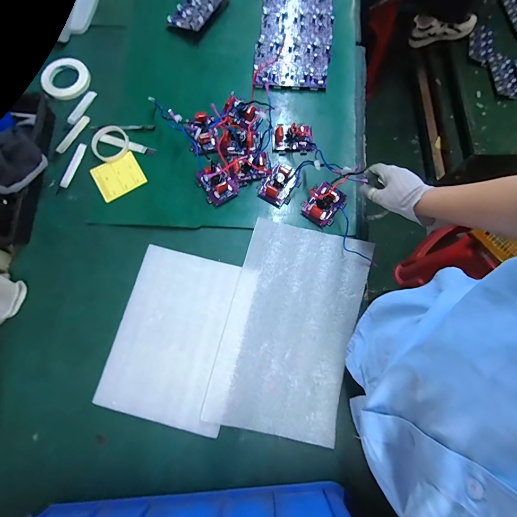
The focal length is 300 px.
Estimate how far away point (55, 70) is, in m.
0.76
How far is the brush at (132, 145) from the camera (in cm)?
72.8
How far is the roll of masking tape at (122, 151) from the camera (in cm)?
72.2
